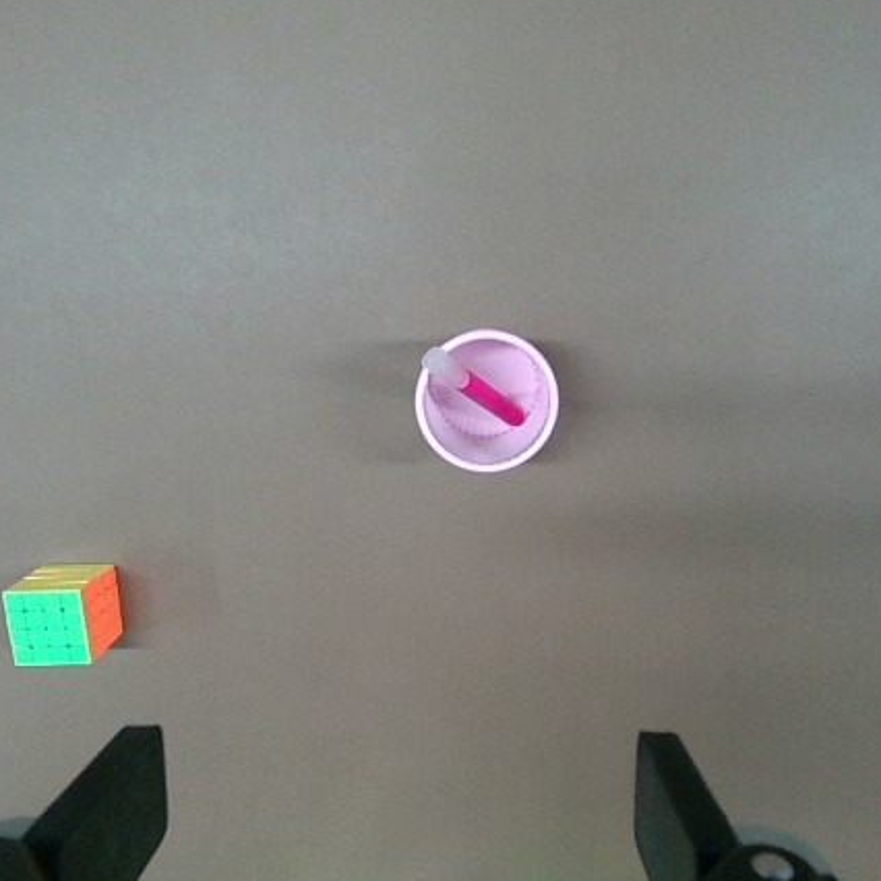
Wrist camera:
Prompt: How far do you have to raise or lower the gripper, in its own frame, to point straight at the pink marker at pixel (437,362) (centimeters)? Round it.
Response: up: 10 cm

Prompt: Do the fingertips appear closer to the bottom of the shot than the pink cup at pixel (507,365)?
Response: yes

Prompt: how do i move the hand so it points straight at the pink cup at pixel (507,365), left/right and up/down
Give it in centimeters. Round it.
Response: right: 5 cm, up: 11 cm

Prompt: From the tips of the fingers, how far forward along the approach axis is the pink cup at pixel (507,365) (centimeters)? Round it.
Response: 43 cm

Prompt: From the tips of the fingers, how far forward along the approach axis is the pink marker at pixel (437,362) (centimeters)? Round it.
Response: 34 cm

